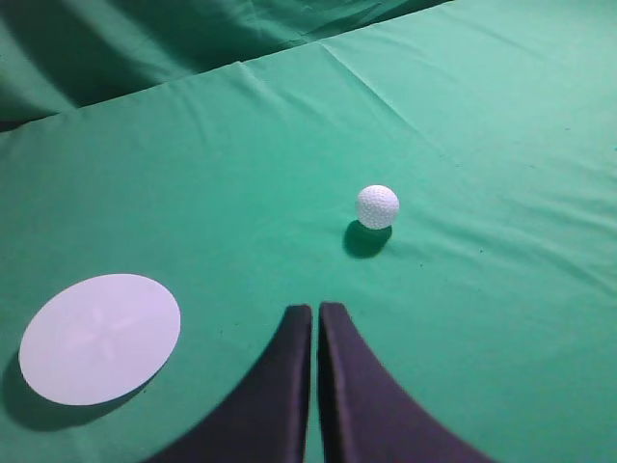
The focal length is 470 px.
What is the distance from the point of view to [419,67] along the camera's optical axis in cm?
66.2

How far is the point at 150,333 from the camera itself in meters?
0.382

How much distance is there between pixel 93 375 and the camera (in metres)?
0.356

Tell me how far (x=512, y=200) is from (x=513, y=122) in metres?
0.135

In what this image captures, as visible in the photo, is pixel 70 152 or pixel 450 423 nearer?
pixel 450 423

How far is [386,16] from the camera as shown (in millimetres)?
823

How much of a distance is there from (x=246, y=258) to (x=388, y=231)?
133mm

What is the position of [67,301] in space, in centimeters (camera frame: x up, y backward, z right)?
(-7.2, -40.3, -20.3)

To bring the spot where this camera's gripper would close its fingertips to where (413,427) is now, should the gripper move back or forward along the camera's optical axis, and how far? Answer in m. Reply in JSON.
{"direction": "back", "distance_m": 0.052}

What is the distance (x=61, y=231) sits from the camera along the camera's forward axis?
0.488m

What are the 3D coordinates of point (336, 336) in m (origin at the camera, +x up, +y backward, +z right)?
(-0.025, -0.098, 0.006)

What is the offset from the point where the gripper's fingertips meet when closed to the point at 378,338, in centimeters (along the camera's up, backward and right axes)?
(-6.1, -24.0, 5.1)

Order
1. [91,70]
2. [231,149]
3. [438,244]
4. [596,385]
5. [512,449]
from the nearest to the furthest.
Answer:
[512,449]
[596,385]
[438,244]
[231,149]
[91,70]

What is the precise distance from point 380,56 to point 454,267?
1.335 feet

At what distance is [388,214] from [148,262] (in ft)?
0.737

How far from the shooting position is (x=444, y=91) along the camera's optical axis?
23.97 inches

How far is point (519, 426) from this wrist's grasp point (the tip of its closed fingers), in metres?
0.248

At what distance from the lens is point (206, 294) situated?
0.409 metres

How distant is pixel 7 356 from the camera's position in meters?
0.383

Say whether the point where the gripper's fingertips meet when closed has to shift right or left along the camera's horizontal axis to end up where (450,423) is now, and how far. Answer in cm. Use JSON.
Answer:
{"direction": "right", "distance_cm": 9.0}

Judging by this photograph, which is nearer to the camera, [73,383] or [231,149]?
[73,383]

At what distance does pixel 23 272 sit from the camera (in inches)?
17.74

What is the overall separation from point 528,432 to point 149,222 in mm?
375

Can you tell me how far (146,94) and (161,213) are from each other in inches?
10.78

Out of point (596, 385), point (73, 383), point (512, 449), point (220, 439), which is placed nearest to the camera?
point (220, 439)

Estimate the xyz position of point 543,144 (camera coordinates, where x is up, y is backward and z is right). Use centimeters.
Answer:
(7.6, -50.8, 24.9)

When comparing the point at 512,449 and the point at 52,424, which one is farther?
the point at 52,424
